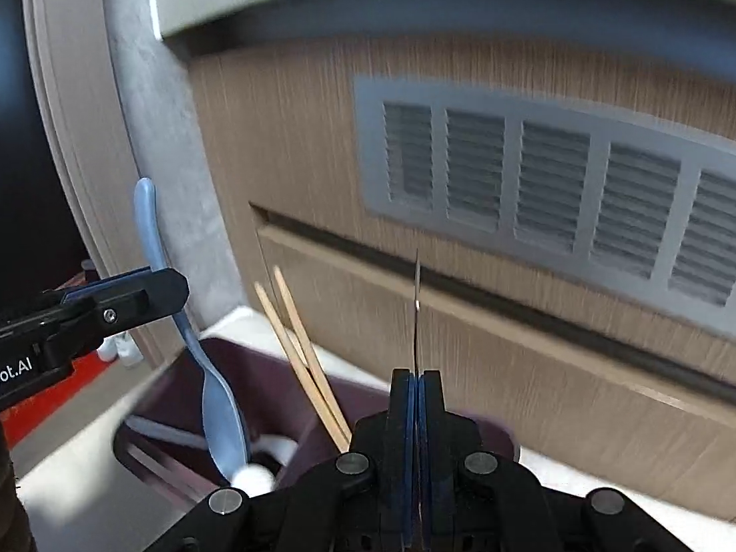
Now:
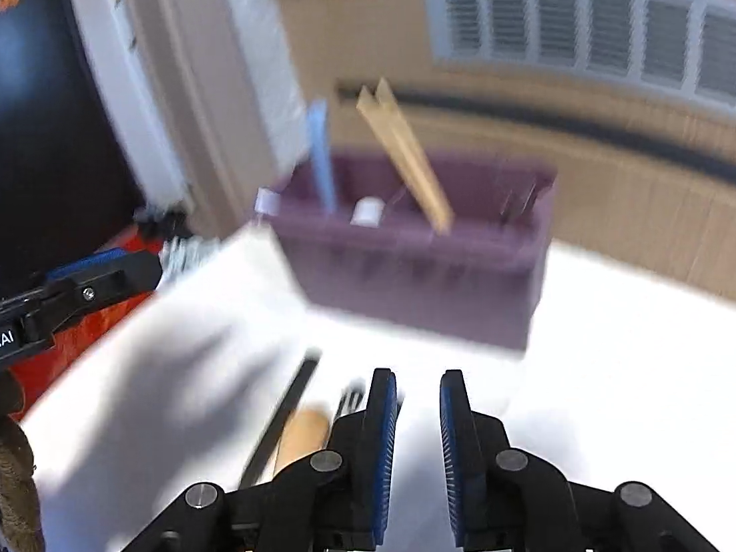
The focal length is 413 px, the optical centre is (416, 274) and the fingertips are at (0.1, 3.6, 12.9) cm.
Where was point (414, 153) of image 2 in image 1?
[316, 381]
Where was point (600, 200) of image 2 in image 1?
[576, 412]
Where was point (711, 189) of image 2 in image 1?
[704, 407]
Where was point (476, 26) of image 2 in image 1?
[416, 165]
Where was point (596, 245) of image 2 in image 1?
[564, 459]
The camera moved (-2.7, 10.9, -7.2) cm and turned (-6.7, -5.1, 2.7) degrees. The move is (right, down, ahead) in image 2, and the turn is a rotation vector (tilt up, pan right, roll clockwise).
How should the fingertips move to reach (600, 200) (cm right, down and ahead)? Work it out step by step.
In image 1: (576, 412)
Lens distortion: too large to triangulate
Estimated depth ≈ 29.8 cm
Right of the camera ≈ 14.5 cm
Down from the camera ≈ -5.8 cm
Offset = (right, down, depth) − fingertips = (14.5, -5.8, 29.8) − (0.1, 3.6, 12.9) = (14.4, -9.4, 16.9) cm
Between the fingers? no
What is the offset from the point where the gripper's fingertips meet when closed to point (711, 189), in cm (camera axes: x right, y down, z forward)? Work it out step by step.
In image 1: (704, 407)
Lens distortion: too large to triangulate
Estimated depth ≈ 23.0 cm
Right of the camera ≈ 20.7 cm
Down from the camera ≈ -6.0 cm
Offset = (right, down, depth) − fingertips = (20.7, -6.0, 23.0) − (0.1, 3.6, 12.9) = (20.6, -9.6, 10.1) cm
Between the fingers? no
